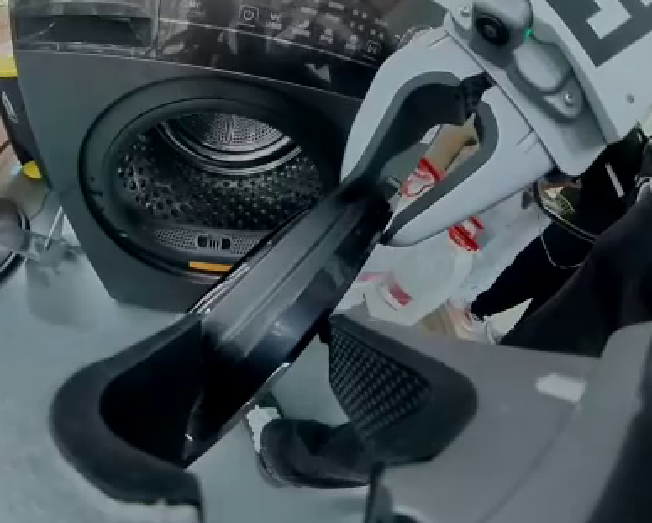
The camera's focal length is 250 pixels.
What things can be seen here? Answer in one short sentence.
There is a dark front-loading machine with its round door open, robot grippers, a clear bag with red markings, and parts of people in dark clothes.
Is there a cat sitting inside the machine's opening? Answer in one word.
No
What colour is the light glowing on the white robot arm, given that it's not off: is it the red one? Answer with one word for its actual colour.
Green
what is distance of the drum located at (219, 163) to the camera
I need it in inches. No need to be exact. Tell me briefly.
Approximately 17 inches.
